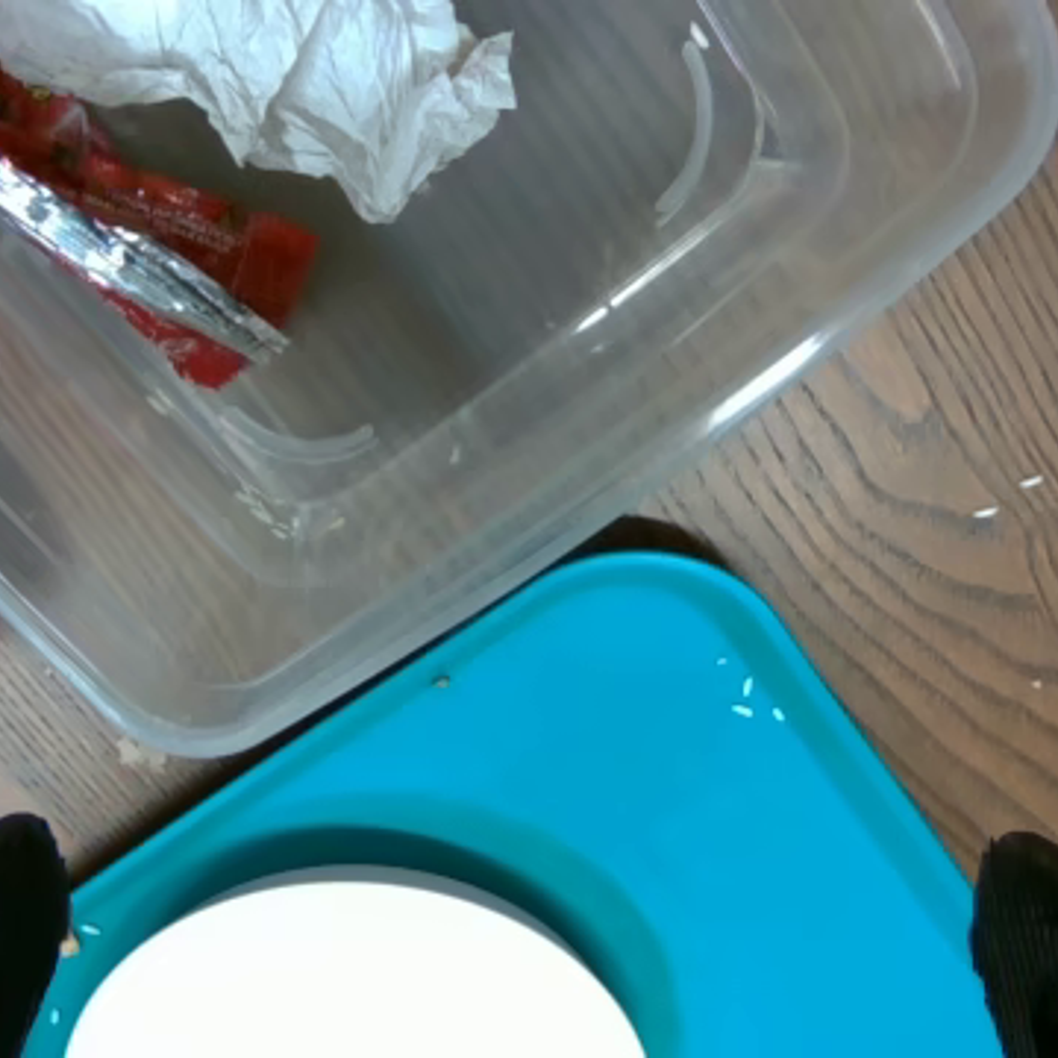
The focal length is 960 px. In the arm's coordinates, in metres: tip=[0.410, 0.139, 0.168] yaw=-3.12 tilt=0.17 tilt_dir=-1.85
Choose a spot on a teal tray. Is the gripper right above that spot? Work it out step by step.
Teal tray: pixel (609, 762)
Where the gripper would land: (491, 470)
Error right in the picture ≈ 0.035 m
Error up in the picture ≈ -0.090 m
Picture right, in the arm's axes = (cos(yaw), sin(yaw)) = (cos(-3.12), sin(-3.12)) = (-1.000, -0.022)
Picture up, in the arm's axes = (-sin(yaw), cos(yaw)) = (0.022, -1.000)
Move = error right · picture right + error up · picture up = 0.035 · (-1.000, -0.022) + (-0.090) · (0.022, -1.000) = (-0.037, 0.089) m
Target = tip + move = (0.410, 0.139) + (-0.037, 0.089) = (0.373, 0.228) m
Distance to move = √((-0.037)² + 0.089²) = 0.096 m
Lined up (within 0.02 m)? 0.096 ≥ 0.02, so no
